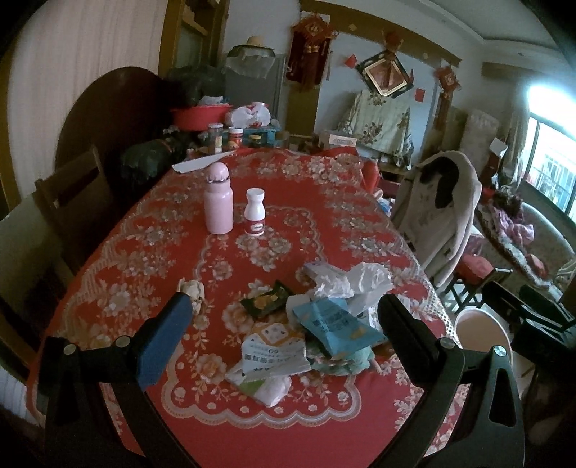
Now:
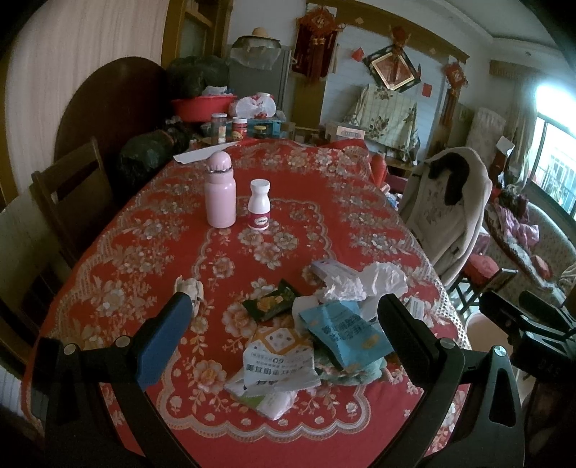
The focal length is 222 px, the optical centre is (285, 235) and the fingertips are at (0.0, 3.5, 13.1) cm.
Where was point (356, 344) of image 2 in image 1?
[344, 335]
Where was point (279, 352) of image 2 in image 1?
[274, 344]
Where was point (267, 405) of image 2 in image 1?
[264, 391]
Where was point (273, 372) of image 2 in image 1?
[269, 360]
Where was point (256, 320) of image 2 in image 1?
[253, 317]
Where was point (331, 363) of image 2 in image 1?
[322, 353]
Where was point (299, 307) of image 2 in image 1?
[292, 304]
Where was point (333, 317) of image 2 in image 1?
[323, 312]
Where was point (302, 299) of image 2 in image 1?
[295, 297]
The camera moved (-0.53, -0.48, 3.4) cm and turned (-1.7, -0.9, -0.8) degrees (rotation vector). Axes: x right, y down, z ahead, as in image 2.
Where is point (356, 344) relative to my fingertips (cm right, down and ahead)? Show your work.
Same point in image 1: (344, 335)
Lens distortion: too large to triangulate
Depth by eye ≈ 23.2 cm
Right of the camera ≈ 8.6 cm
Down from the camera ≈ 13.0 cm
Offset = (right, down, depth) - fingertips = (8.6, 13.0, 23.2) - (0.0, 3.5, 13.1) = (8.6, 9.5, 10.1) cm
Is that point where the fingertips would close? no
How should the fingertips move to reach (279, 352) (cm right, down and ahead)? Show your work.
Same point in image 1: (274, 344)
Lens distortion: too large to triangulate
Depth by eye ≈ 24.7 cm
Right of the camera ≈ -0.6 cm
Down from the camera ≈ 14.5 cm
Offset = (right, down, depth) - fingertips = (-0.6, 14.5, 24.7) - (0.0, 3.5, 13.1) = (-0.6, 11.0, 11.6) cm
Is that point where the fingertips would close? no
